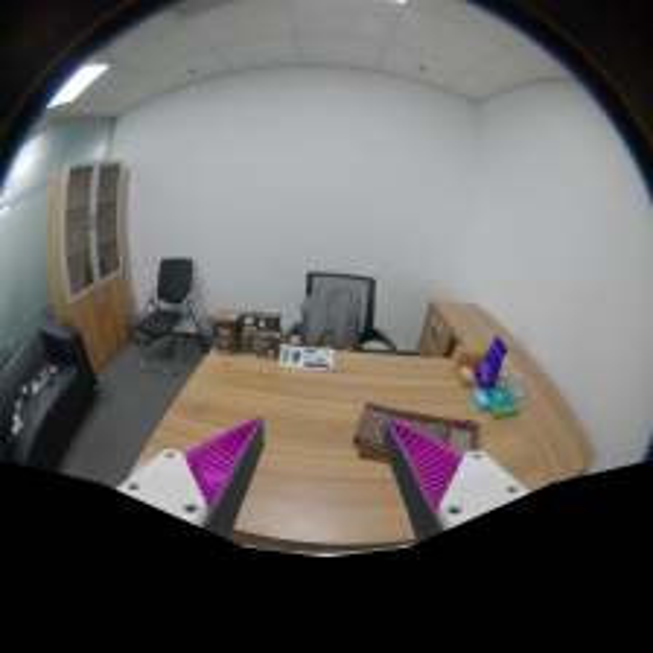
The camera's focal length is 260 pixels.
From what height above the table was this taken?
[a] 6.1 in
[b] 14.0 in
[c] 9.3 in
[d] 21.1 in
d
